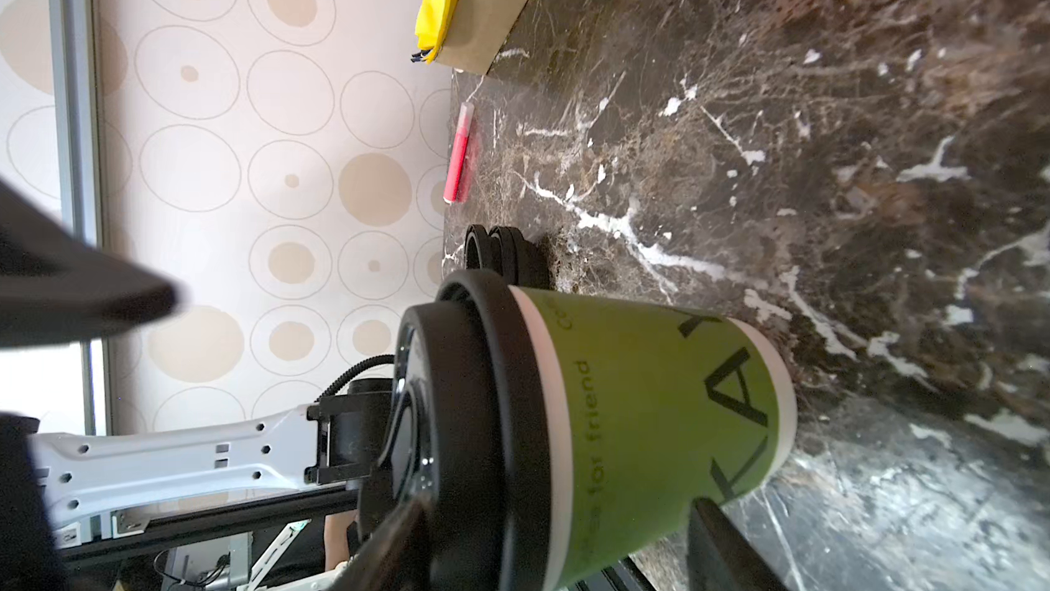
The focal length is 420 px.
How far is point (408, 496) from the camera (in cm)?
10.4
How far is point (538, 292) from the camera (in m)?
0.115
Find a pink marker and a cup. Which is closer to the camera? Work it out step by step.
Pink marker: pixel (465, 109), depth ≈ 50.6 cm
Cup: pixel (581, 412), depth ≈ 9.6 cm
Depths: 9.6 < 50.6
Closer to the camera: cup
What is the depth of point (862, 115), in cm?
12.7
